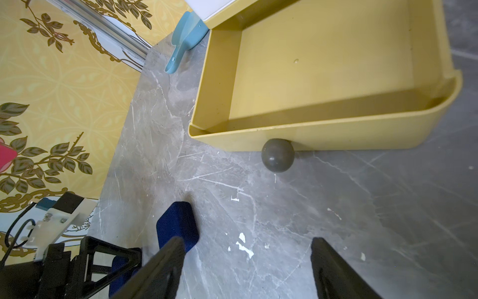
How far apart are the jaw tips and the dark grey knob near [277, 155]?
~0.069 metres.
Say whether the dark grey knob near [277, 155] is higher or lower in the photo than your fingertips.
Higher.
